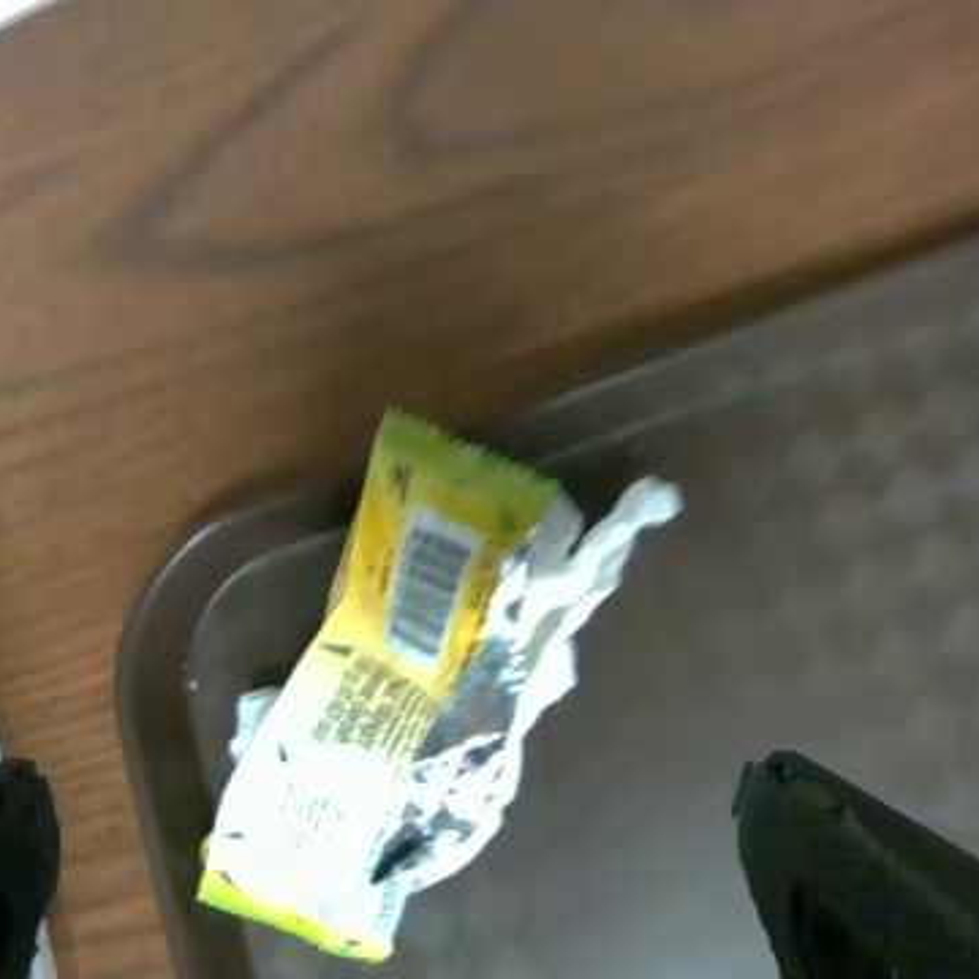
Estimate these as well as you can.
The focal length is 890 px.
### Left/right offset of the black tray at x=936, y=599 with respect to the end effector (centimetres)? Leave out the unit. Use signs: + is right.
+13.5

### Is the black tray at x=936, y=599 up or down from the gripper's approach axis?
down

